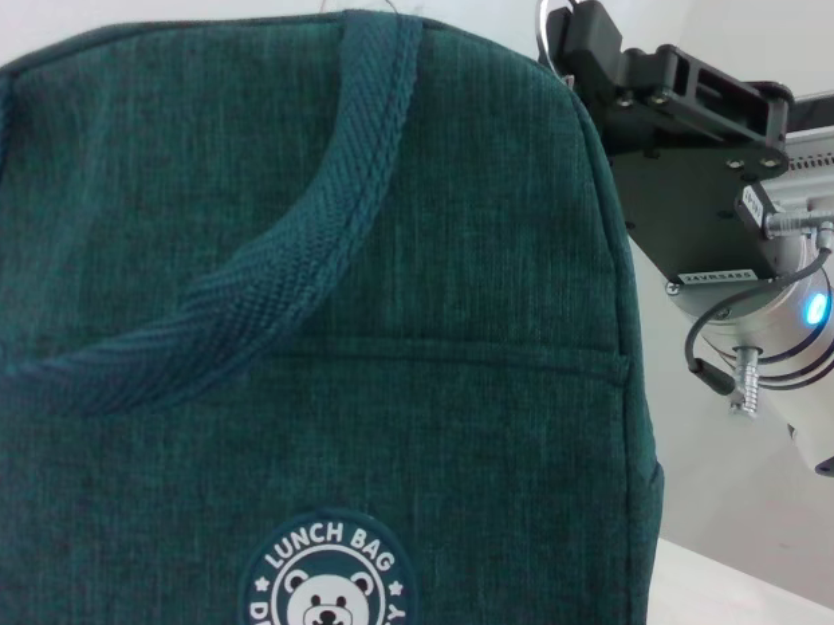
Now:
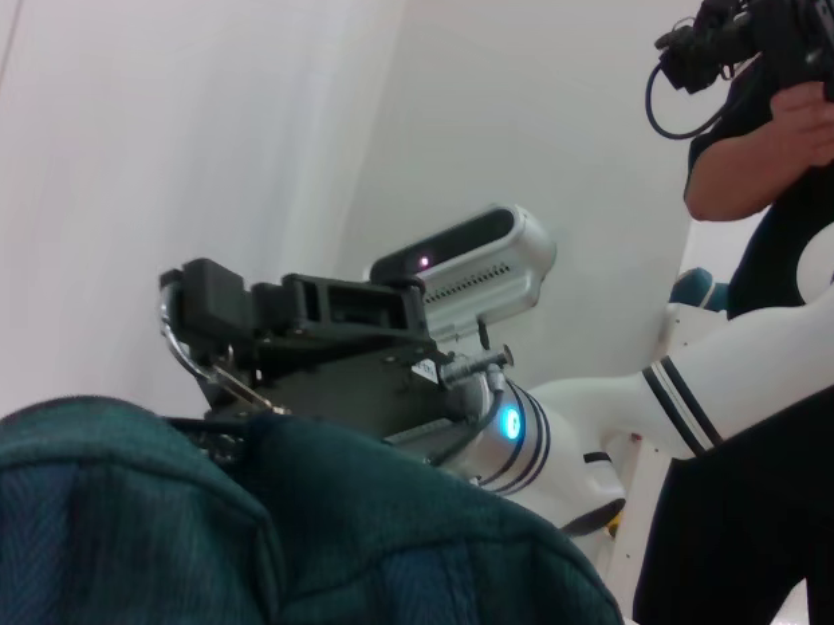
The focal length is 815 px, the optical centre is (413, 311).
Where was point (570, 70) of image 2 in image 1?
out of view
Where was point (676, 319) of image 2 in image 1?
out of view
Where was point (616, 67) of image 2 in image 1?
out of view
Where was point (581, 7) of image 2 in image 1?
out of view
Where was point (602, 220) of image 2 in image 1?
out of view
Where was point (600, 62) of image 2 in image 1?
out of view
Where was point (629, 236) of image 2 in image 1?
out of view
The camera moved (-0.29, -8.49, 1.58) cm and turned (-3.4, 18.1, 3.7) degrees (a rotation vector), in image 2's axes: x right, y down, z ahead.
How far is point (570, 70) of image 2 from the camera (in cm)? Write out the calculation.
In image 1: out of view, so can't triangulate
Estimated depth ≈ 141.0 cm
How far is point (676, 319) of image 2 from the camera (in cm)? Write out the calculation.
In image 1: out of view, so can't triangulate
Estimated depth ≈ 141.3 cm
